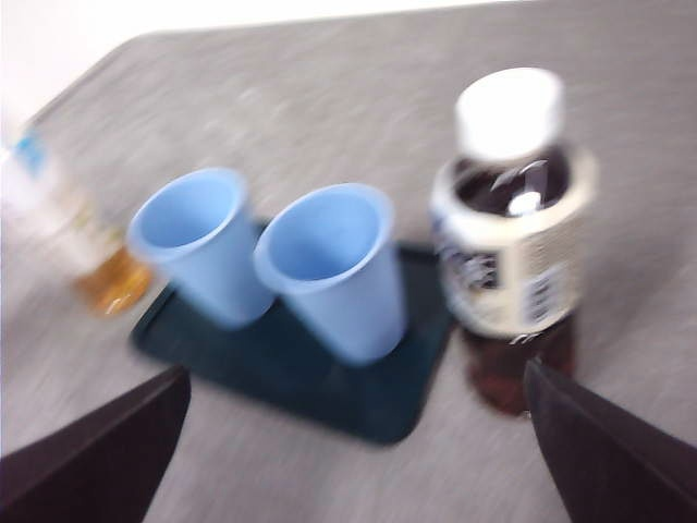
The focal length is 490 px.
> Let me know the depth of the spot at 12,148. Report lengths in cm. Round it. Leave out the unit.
35
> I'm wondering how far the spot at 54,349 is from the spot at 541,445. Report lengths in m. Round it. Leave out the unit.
0.48
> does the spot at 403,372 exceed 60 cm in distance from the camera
No.
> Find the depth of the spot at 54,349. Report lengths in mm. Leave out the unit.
460
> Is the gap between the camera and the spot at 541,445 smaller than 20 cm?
Yes.
